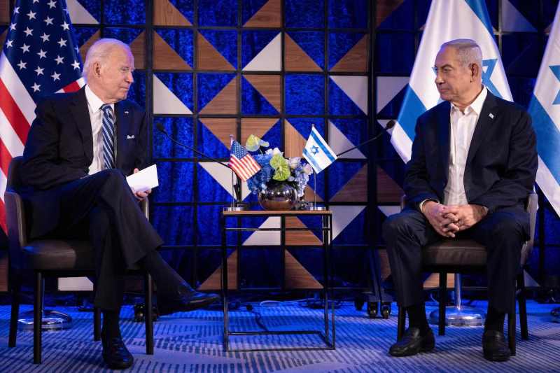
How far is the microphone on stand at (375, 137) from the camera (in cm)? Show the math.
Edges: (337, 158), (395, 120)
Physical size ≈ 40.6 cm
Size in pixels = sqrt((395 - 337)^2 + (158 - 120)^2) = 69 px
Focal length ≈ 700 px
Depth = focal length * physical size / size in pixels = 700 * 40.6 / 69 = 411.9 cm
